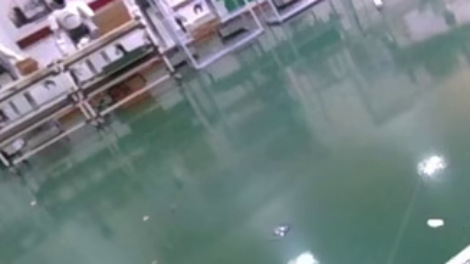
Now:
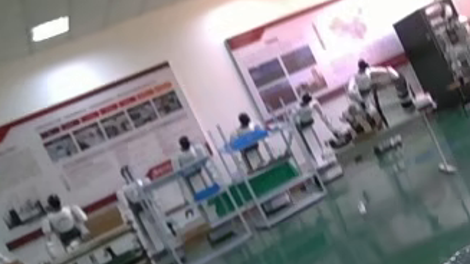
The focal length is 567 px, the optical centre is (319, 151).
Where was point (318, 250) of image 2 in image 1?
[331, 44]
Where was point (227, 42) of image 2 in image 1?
out of view
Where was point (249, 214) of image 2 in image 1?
[260, 9]
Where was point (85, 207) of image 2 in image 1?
[90, 3]
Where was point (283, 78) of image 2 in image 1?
out of view
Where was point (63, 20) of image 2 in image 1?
out of view
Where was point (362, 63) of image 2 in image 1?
out of view
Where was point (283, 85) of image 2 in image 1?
out of view
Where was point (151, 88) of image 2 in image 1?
out of view
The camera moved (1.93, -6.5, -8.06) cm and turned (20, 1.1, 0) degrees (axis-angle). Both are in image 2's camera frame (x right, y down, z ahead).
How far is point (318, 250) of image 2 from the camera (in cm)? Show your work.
In image 1: (331, 44)
Lens distortion: small
Without the rotation = (331, 44) rotated by (-20, -1.1, 0) degrees = (320, 244)
Parallax in y = 244 − 250 = -6 px, too small to triangulate
Depth ≈ 465.3 cm
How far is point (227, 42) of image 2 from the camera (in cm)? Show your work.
In image 1: out of view, so can't triangulate
Depth ≈ 785.9 cm
